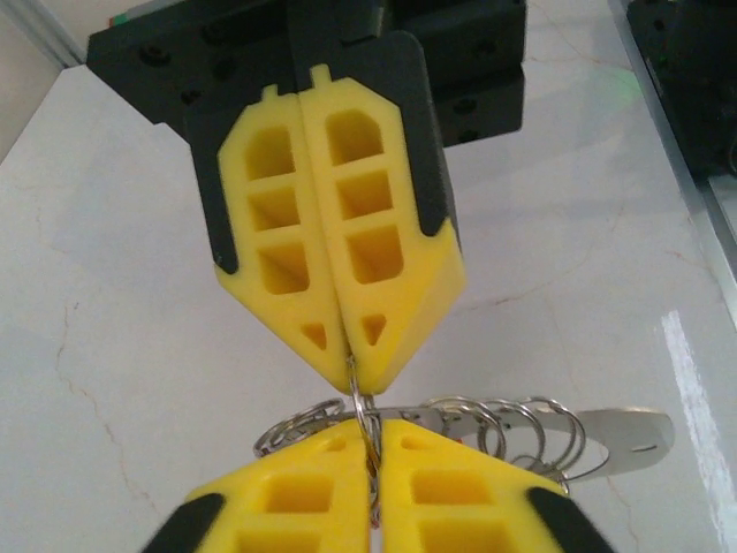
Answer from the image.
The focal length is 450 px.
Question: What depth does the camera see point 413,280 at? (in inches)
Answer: 3.5

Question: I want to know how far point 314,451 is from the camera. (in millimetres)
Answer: 78

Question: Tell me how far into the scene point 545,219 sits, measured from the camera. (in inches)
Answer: 12.1

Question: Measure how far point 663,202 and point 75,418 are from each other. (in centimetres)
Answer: 43.6

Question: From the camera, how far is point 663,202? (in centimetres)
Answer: 29.1

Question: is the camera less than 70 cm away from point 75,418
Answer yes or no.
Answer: Yes

